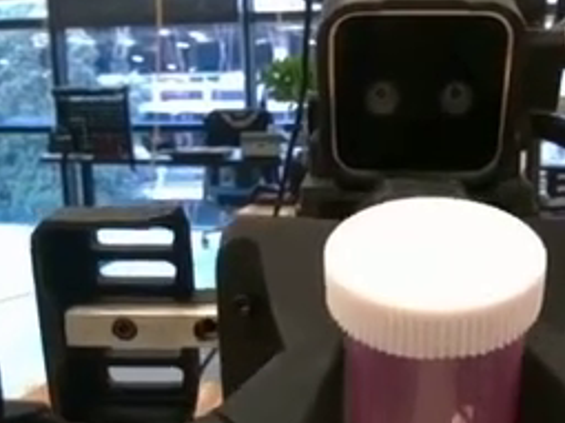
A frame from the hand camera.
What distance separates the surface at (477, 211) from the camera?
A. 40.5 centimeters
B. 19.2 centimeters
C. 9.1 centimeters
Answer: C
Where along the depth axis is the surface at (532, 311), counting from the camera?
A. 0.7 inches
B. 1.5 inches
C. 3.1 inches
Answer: C
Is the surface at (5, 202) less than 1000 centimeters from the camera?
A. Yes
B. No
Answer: A
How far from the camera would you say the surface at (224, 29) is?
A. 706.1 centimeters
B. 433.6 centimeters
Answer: B
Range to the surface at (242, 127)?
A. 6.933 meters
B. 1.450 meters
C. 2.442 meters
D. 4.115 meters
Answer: D
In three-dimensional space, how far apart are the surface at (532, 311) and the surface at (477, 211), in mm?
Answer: 17 millimeters
